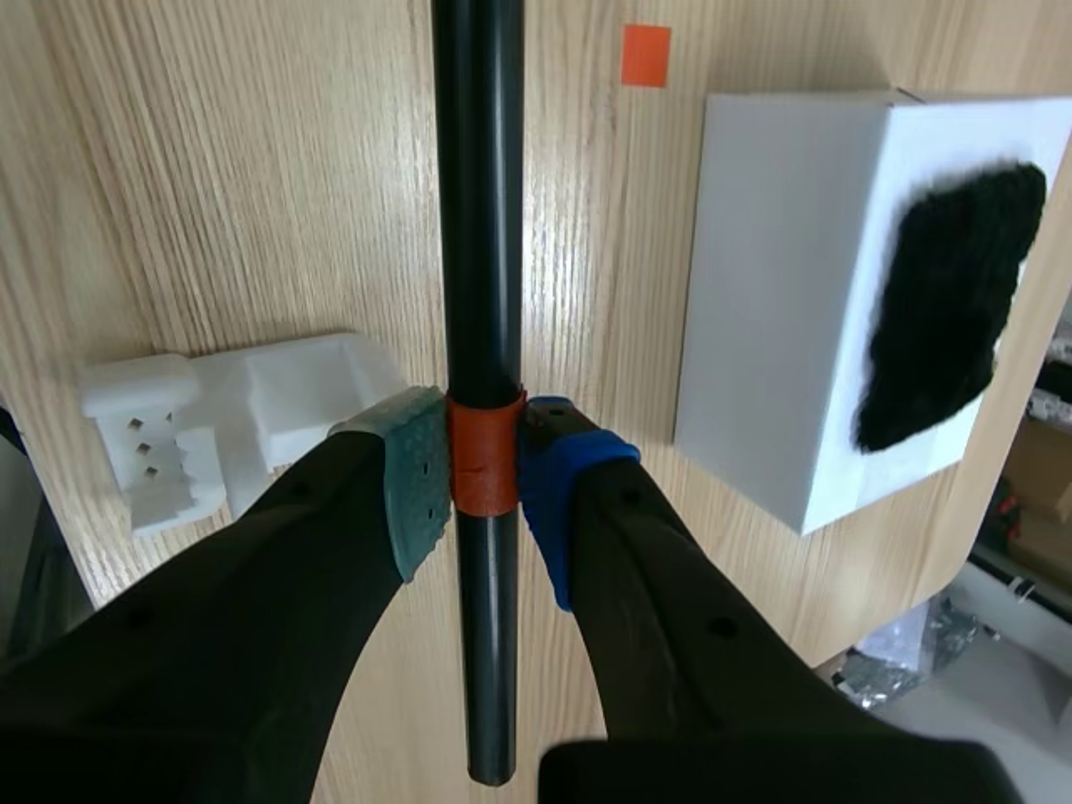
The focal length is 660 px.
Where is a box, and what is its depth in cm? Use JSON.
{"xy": [1041, 456], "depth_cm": 192.2}
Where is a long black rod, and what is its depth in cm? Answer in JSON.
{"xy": [478, 34], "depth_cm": 8.7}
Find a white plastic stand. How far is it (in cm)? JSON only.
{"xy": [198, 431], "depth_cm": 17.2}
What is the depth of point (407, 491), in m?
0.105
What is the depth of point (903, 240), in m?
0.208
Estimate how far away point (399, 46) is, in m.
0.186
